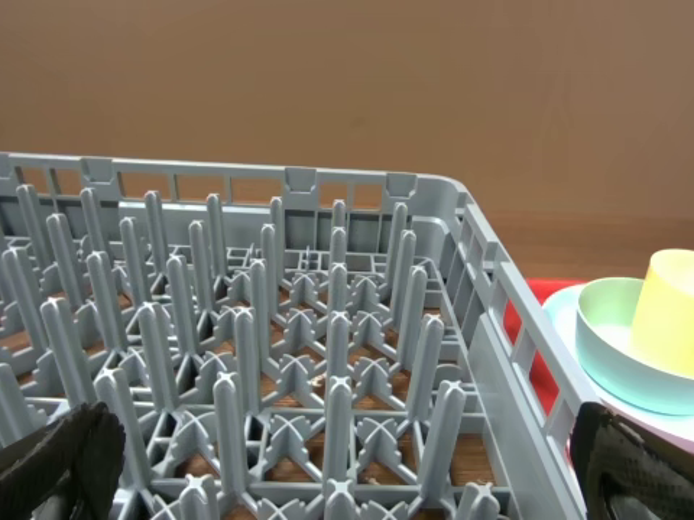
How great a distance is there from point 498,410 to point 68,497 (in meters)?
0.252

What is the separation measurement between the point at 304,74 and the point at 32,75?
0.319m

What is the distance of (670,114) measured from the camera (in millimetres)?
583

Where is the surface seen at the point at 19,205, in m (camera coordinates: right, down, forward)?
(-0.318, -0.053, 0.452)

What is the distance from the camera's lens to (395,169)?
613 millimetres

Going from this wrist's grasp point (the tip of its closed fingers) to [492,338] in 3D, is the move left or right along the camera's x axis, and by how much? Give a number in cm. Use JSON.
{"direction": "right", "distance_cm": 9.5}

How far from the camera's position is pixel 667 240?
1.946 ft

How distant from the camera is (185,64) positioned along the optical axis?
0.543m

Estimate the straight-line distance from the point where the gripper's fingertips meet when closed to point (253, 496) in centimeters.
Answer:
18.5

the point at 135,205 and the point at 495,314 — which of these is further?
the point at 135,205

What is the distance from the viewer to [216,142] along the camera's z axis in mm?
590

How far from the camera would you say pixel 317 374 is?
33.2cm

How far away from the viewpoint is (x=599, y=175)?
2.042ft

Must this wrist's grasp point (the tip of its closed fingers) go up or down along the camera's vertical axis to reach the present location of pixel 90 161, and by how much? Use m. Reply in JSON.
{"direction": "up", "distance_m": 0.126}

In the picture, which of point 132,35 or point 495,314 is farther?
point 132,35

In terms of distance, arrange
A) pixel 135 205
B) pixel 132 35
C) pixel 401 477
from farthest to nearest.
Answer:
1. pixel 132 35
2. pixel 135 205
3. pixel 401 477

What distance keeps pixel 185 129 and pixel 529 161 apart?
1.446 ft

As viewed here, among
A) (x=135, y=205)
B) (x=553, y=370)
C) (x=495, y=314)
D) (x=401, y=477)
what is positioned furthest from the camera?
(x=135, y=205)

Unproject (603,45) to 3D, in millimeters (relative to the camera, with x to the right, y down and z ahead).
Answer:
(299, -250, 541)

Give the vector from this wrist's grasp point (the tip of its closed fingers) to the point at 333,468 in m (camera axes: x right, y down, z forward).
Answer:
(-0.006, 0.076, 0.150)

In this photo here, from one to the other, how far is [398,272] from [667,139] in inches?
18.01

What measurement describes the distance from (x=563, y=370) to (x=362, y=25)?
0.451m

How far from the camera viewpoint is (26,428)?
23.4cm

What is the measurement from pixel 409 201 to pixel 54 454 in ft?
1.324

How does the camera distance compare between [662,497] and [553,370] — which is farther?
[553,370]

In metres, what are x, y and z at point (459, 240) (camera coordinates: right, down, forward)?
(0.096, -0.017, 0.403)

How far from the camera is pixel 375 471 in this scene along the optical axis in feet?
0.886
